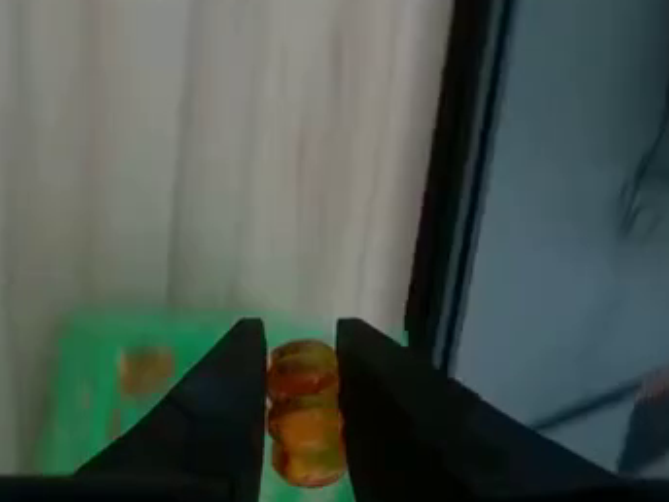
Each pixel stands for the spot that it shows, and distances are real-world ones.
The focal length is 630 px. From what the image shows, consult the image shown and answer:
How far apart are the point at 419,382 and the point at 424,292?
0.774ft

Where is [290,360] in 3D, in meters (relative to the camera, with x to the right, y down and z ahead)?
(-0.007, 0.018, 0.102)

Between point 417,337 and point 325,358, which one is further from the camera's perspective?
point 417,337

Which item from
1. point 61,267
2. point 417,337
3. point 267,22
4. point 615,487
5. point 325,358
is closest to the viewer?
point 615,487

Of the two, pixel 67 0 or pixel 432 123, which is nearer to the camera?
pixel 67 0

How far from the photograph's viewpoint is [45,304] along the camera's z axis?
0.627ft

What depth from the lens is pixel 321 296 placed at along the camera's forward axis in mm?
278

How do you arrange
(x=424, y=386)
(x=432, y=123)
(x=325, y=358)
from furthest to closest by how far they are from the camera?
(x=432, y=123) → (x=325, y=358) → (x=424, y=386)

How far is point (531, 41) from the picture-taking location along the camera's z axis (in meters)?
0.34

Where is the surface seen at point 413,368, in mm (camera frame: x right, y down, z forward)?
(10, 15, 86)

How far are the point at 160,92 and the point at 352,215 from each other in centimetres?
10.7

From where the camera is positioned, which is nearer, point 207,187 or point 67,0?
point 67,0

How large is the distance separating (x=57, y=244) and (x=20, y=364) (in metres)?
0.04

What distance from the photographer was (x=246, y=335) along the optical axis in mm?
94

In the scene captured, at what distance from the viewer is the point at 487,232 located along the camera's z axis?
0.36 meters

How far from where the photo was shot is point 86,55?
0.587 feet

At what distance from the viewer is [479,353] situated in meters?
0.40

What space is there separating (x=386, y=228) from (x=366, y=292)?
0.101 ft

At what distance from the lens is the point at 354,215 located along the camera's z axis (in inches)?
10.95

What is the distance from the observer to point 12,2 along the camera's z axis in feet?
0.53

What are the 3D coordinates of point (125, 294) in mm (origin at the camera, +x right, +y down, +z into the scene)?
(-72, 15, 210)

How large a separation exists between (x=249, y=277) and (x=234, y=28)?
9.4 centimetres

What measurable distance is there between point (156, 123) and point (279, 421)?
132 mm
